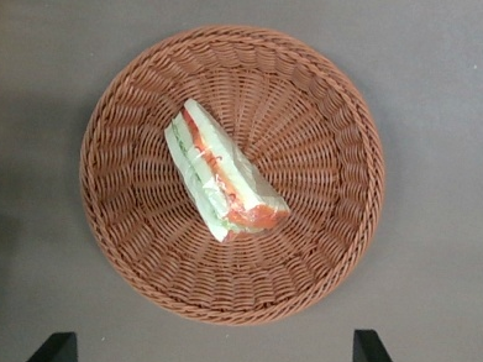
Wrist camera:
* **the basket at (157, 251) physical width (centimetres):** 29.1
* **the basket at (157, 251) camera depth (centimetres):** 50.6
